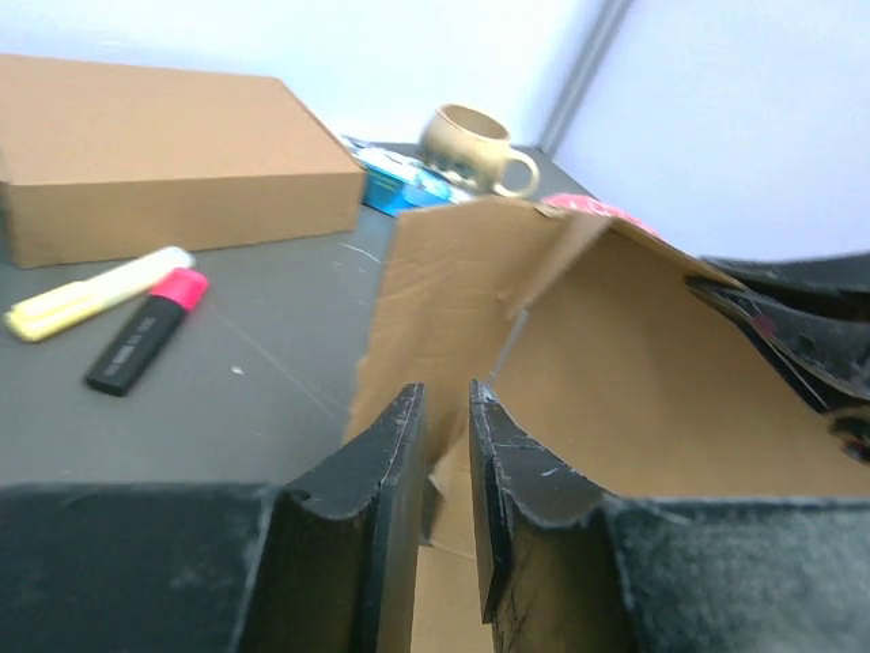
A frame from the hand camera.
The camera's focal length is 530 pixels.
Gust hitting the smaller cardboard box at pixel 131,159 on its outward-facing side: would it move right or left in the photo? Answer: right
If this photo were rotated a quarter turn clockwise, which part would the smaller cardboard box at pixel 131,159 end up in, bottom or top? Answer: top
